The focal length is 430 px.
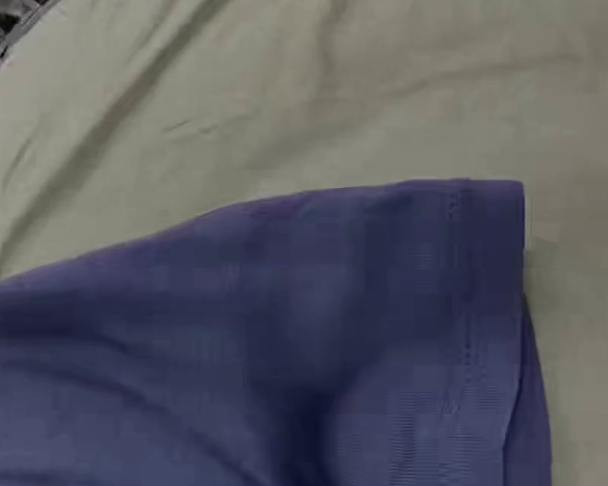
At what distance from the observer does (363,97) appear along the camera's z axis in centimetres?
17.5

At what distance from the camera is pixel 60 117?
372 millimetres

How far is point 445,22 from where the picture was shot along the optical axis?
0.576 feet

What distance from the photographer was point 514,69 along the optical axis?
0.478ft

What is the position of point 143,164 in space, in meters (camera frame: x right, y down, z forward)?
(-0.091, -0.047, 0.236)

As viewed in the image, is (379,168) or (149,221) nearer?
(379,168)

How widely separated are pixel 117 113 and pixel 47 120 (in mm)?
171

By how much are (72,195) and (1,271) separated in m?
0.094

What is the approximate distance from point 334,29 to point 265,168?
91 millimetres

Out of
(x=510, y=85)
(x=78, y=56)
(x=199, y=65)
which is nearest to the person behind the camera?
(x=510, y=85)

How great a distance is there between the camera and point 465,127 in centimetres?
14.4

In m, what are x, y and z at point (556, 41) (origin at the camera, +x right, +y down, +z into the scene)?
(0.097, -0.084, 0.143)

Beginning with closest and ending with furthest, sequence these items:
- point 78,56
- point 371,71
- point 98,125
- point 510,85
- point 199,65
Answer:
point 510,85
point 371,71
point 199,65
point 98,125
point 78,56

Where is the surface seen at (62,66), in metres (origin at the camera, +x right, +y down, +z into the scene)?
(-0.311, -0.241, 0.488)

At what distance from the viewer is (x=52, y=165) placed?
31.9 centimetres

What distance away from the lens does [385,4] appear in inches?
8.00

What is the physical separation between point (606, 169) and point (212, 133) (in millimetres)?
174

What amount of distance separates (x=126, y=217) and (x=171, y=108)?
75 millimetres

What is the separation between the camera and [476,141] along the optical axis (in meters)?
0.139

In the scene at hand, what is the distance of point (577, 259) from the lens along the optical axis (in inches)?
4.13

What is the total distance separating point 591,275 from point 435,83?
0.314ft

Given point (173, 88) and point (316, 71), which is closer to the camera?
point (316, 71)
